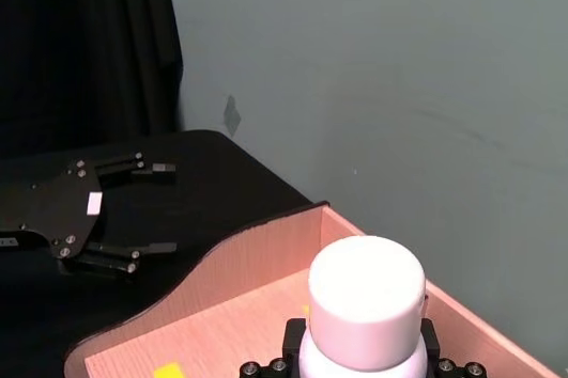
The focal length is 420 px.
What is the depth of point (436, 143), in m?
0.398
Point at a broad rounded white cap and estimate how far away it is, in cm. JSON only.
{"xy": [367, 281], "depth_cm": 12.3}
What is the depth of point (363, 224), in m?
0.525
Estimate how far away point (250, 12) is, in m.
0.605
